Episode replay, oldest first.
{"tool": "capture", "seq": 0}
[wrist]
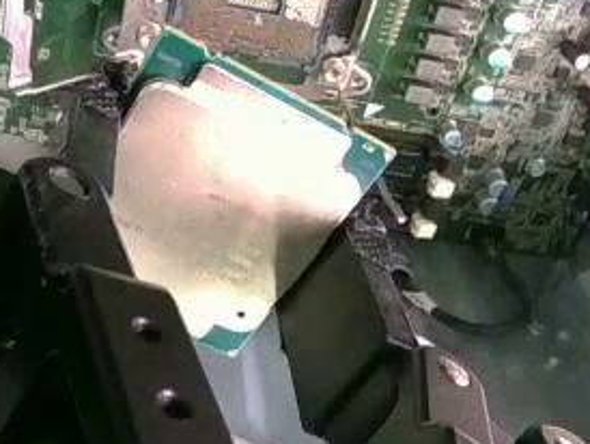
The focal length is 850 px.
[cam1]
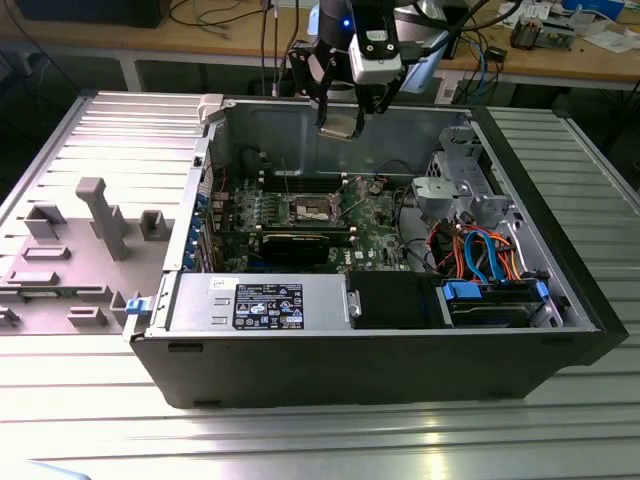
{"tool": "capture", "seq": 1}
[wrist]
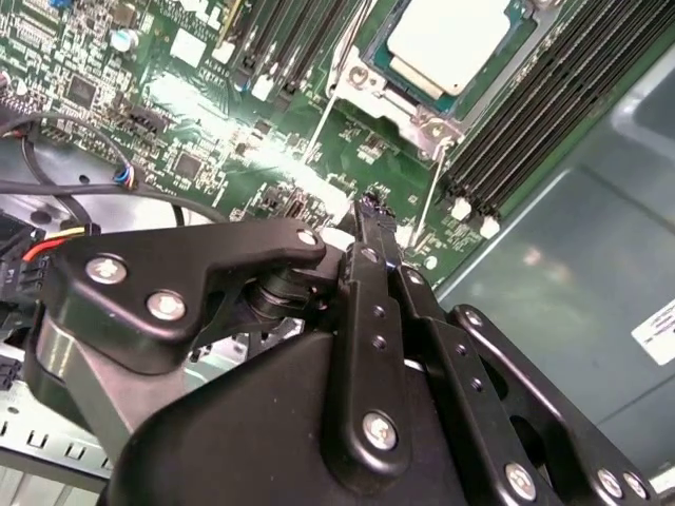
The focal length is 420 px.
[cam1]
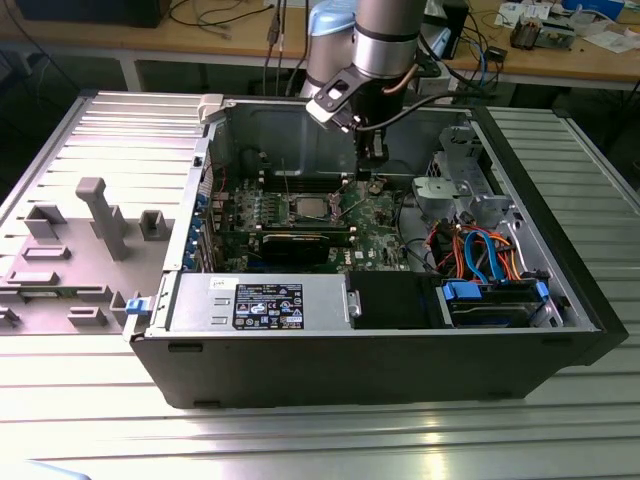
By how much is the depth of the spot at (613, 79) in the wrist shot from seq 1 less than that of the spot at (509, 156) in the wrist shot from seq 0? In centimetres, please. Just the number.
16.5
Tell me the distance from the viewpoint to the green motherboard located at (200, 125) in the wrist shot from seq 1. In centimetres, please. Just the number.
20.9
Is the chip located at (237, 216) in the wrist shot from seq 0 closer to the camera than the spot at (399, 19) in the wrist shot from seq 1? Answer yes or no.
Yes
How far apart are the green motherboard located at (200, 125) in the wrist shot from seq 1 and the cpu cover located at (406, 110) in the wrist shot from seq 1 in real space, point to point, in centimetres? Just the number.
10.2
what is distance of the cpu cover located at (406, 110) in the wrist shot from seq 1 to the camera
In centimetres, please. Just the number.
19.8
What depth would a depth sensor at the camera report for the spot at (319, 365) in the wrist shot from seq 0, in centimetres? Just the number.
14.2
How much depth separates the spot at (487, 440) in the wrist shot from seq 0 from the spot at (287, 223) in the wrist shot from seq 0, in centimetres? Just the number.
3.7
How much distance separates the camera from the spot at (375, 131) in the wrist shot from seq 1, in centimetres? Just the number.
21.1
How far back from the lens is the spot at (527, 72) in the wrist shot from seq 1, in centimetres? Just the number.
19.6
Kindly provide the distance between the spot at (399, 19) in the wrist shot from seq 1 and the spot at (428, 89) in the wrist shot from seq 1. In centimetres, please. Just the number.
3.3
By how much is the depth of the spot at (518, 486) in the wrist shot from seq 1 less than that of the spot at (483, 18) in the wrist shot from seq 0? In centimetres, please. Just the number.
26.1
